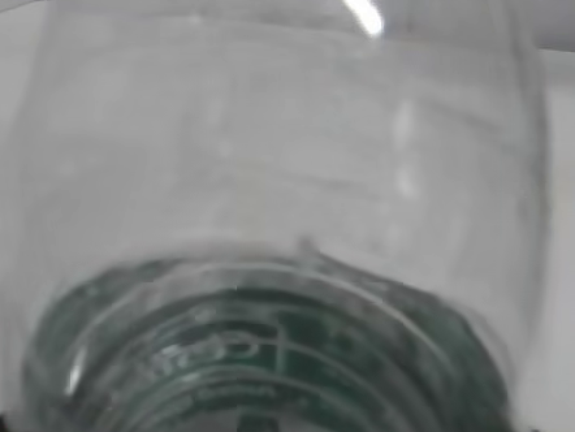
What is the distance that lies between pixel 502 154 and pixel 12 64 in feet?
1.10

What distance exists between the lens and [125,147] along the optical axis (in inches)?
14.15

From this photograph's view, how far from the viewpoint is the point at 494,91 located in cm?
47.5

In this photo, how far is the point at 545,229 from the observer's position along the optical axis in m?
0.31

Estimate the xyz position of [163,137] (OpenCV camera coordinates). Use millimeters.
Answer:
(-74, -47, 374)

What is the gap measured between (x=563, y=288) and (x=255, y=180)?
0.507ft

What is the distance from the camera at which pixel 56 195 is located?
309 mm

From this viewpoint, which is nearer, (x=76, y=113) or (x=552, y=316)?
(x=552, y=316)

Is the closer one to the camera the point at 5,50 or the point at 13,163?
the point at 13,163

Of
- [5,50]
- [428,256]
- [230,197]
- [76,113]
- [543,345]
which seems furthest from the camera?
[5,50]

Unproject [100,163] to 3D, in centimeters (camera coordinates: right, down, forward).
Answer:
(-10.2, -2.9, 34.3)

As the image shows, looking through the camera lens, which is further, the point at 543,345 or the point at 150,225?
the point at 150,225

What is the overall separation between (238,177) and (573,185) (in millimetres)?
175

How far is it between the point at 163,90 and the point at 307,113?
99 millimetres

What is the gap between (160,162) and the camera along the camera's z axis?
35.0 cm

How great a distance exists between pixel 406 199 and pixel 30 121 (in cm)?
22.3

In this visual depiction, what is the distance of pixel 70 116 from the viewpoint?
0.38 m

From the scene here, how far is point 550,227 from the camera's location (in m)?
0.31

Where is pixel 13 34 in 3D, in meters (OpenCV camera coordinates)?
(-0.223, -0.148, 0.506)

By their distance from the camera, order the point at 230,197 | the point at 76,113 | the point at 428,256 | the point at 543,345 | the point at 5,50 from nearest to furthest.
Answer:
the point at 543,345
the point at 428,256
the point at 230,197
the point at 76,113
the point at 5,50

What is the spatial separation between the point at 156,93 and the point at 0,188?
147mm

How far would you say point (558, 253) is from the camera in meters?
0.29

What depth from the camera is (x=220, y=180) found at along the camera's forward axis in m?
0.34
